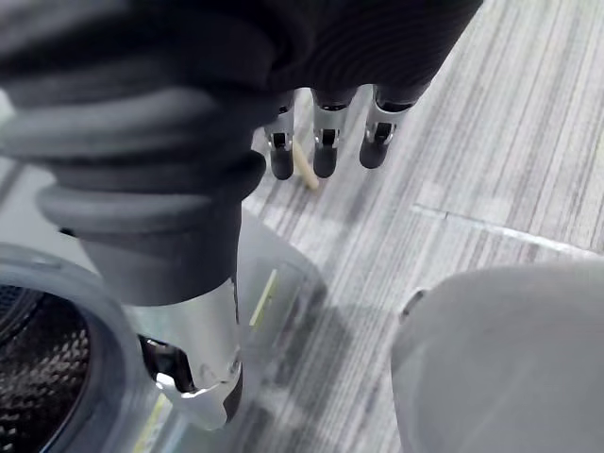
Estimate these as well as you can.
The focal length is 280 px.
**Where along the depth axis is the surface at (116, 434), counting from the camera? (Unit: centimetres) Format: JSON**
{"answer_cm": 32.9}

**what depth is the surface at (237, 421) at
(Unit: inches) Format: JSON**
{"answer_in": 20.6}

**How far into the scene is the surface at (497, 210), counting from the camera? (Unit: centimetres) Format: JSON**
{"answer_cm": 48.8}

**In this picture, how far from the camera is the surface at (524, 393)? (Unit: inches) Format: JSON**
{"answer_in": 3.7}

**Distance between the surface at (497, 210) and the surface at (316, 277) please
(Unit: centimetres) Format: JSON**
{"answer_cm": 33.8}

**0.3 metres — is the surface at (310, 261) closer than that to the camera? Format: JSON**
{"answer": false}

